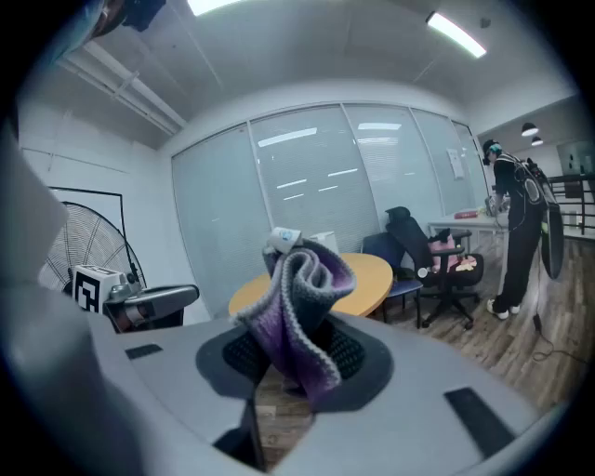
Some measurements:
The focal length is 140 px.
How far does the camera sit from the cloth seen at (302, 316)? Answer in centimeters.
6.9
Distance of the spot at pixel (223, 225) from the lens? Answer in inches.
52.2
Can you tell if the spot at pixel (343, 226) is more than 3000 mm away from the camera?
nope
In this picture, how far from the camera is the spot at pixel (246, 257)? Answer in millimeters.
1361
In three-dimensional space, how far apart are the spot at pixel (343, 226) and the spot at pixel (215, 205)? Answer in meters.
1.322
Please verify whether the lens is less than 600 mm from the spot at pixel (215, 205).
nope
